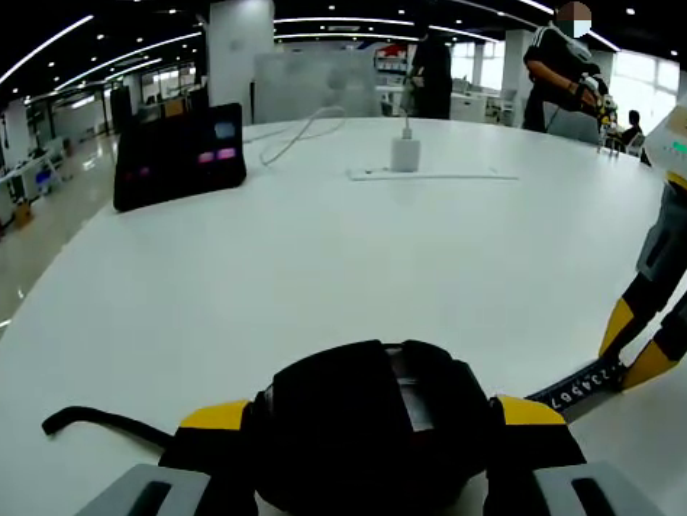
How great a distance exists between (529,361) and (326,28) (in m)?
6.672

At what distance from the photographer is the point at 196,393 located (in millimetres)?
165

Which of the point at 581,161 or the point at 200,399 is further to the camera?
the point at 581,161

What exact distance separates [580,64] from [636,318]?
151.0 centimetres

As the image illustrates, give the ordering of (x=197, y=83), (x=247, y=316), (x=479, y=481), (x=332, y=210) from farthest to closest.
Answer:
(x=197, y=83)
(x=332, y=210)
(x=247, y=316)
(x=479, y=481)

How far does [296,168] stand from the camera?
1.666ft

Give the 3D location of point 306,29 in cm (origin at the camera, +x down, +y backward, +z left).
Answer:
(-455.8, -489.5, 90.0)

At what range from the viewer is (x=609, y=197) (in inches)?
17.88

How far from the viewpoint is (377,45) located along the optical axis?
5050mm

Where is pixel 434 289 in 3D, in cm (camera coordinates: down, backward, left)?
(2.6, -24.4, -7.4)

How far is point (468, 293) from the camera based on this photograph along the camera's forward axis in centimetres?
23.7

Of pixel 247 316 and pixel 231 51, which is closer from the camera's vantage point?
pixel 247 316

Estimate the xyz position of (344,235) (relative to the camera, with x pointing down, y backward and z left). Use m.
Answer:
(-0.023, -0.317, -0.001)

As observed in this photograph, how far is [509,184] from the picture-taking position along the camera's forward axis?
1.498ft

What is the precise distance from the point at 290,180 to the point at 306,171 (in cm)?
4.2

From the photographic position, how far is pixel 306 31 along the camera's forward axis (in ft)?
16.093

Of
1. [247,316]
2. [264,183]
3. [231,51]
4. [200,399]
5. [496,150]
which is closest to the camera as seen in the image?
[200,399]

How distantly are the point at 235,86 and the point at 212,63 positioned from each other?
59.9cm

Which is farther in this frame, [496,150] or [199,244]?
[496,150]

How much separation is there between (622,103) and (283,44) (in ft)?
21.935

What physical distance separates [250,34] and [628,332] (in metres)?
5.359

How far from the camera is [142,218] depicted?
383mm

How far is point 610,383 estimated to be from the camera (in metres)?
0.135
